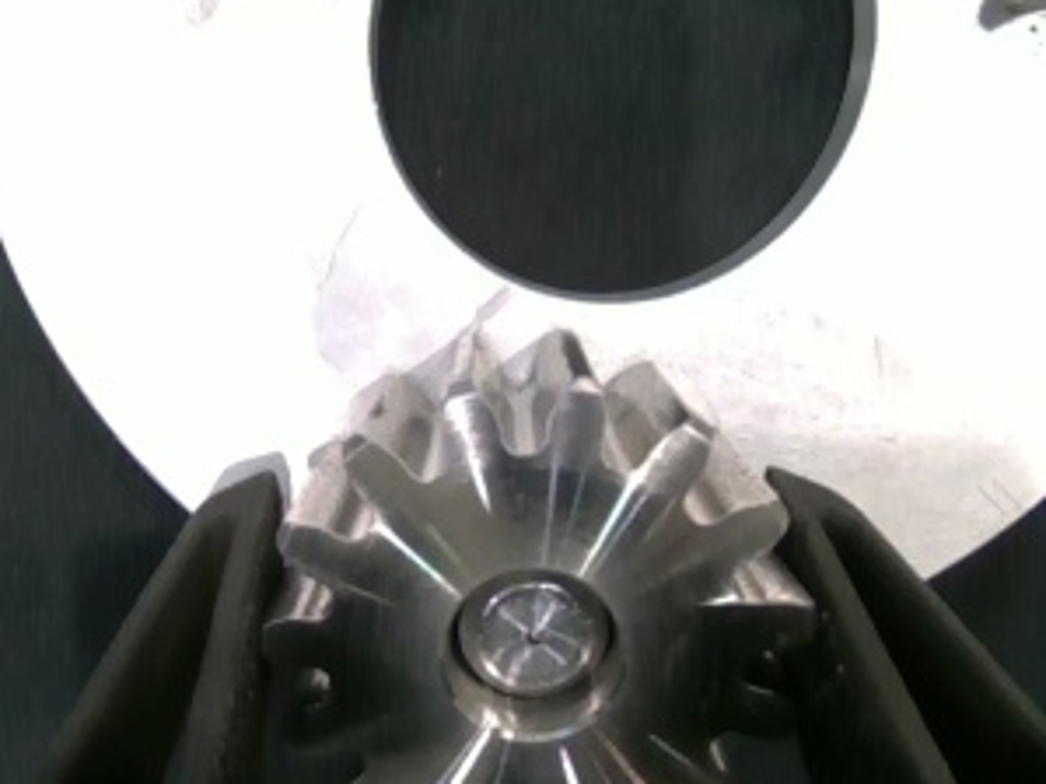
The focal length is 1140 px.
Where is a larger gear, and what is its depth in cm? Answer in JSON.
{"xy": [526, 649], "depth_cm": 10.2}
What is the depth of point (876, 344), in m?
0.124
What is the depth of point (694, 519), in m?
0.099
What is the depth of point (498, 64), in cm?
12.1
